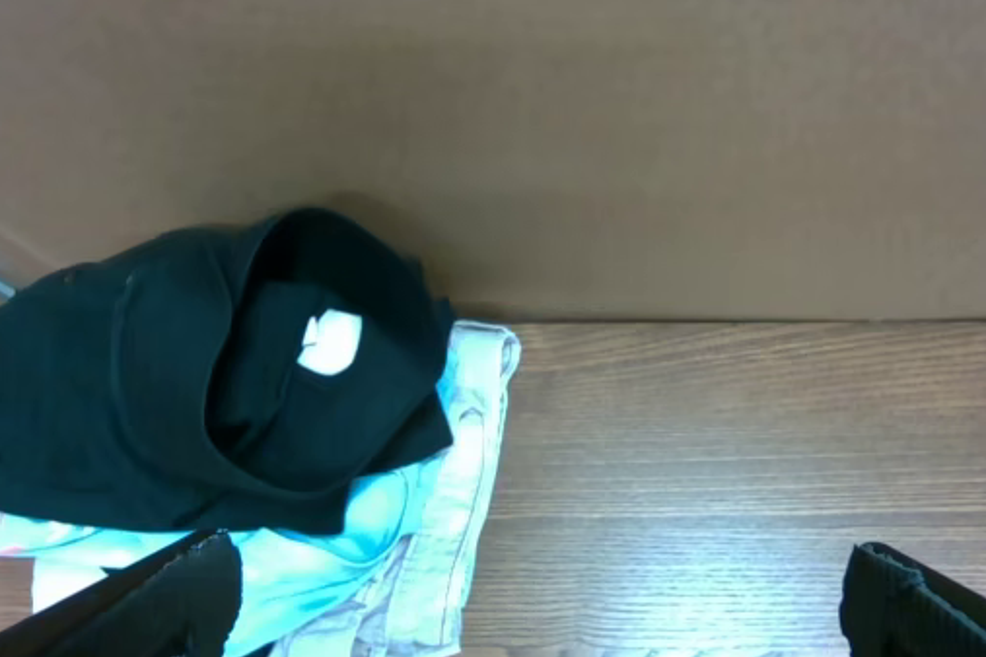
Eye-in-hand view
I need the actual distance from the beige garment near (471,457) to the white tag near (327,341), not the on-screen one. I need it in centimetres. A rough figure will do.
Straight line: 15 cm.
Could a parallel gripper set to 1 cm close around the white tag? Reply YES or NO.
NO
I'm wondering how far the black shirt near (152,380) is from the light blue garment near (341,545). I need it in centimetres. A rough figure will do.
I get 12 cm.
please estimate depth for the light blue garment near (341,545)
I need it in centimetres. A rough figure will do.
I'd say 32 cm.
What's farther from the viewpoint: the white tag or the beige garment near (471,457)?
The farther one is the beige garment.
